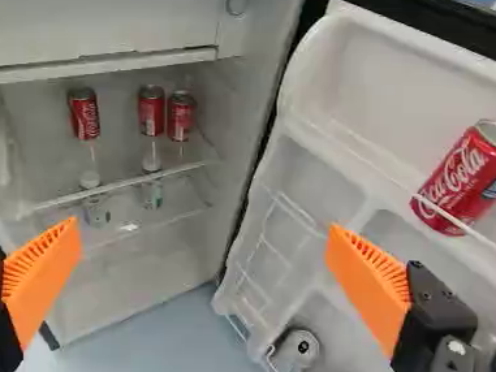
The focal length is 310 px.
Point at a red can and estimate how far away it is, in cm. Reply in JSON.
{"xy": [83, 111], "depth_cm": 62.5}
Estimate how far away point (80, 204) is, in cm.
69.0
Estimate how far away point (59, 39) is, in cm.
37.0
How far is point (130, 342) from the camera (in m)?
0.730
